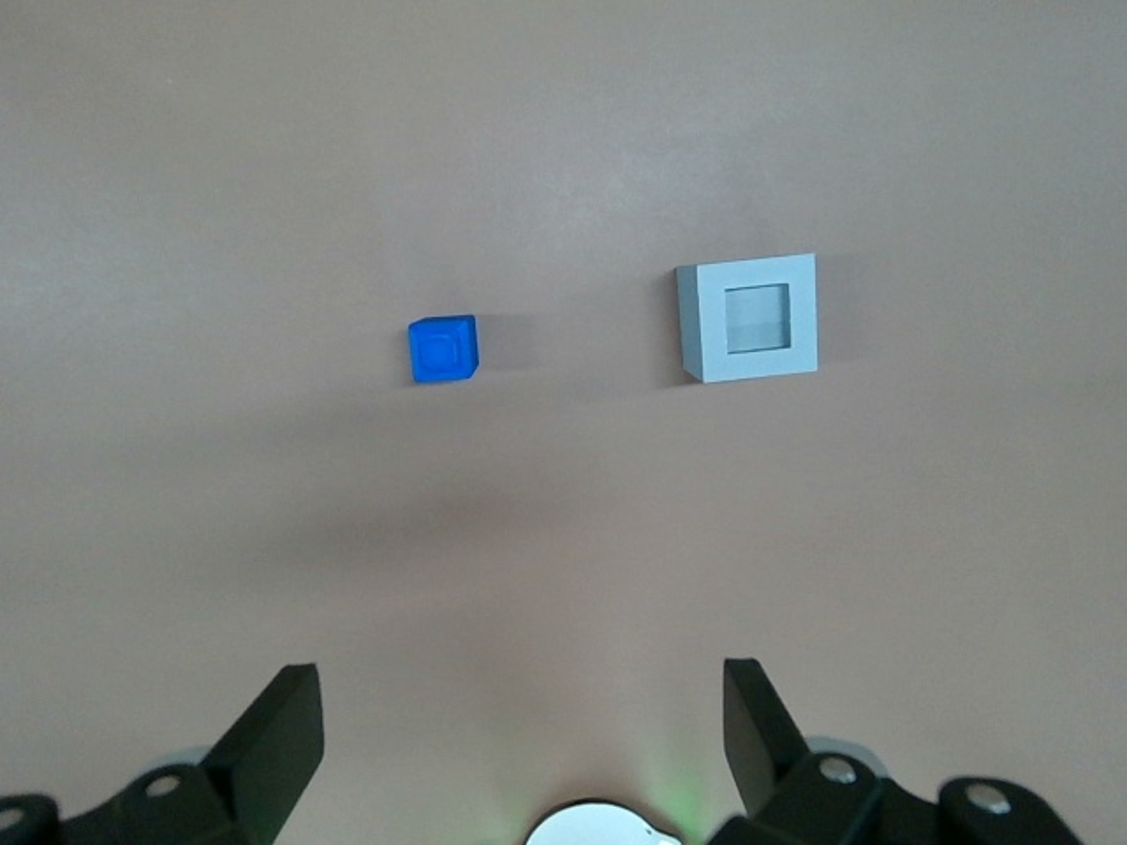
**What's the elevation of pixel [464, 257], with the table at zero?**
0.000 m

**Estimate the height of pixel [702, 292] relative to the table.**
0.081 m

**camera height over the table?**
0.601 m

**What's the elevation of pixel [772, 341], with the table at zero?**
0.069 m

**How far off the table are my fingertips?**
0.460 m

